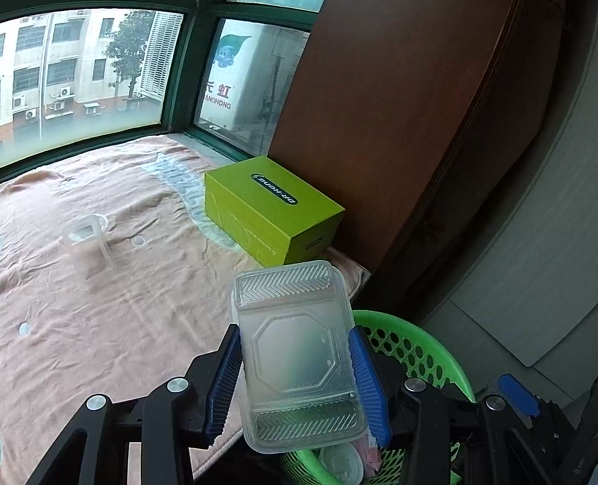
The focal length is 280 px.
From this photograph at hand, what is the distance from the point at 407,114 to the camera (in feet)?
1.27

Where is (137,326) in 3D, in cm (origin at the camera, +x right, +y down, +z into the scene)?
(-19.8, 10.1, 29.5)

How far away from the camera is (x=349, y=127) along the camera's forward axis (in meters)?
0.45

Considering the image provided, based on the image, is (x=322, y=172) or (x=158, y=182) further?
(x=158, y=182)

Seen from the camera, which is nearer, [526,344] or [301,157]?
[301,157]

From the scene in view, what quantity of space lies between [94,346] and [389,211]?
1.572 ft

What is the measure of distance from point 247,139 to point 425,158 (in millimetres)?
871

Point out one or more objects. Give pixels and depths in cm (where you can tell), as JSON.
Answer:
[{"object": "clear cup", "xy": [85, 245]}, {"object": "blanket", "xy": [64, 316], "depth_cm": 26.0}, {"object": "clear plastic tray", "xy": [298, 357]}]

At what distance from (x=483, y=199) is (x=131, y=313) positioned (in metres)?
0.80

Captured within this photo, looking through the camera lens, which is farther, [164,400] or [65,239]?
[65,239]

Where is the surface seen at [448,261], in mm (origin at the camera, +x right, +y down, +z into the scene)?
(454, 51, 776)

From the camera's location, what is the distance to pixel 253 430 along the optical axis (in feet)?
0.36

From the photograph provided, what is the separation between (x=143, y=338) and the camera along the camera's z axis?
28.7 centimetres

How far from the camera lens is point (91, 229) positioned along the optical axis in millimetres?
387

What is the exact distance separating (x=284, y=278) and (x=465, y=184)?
0.69 meters

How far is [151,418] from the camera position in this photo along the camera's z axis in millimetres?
57

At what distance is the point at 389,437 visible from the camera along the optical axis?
0.06m

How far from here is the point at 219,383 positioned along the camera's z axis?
8.0cm
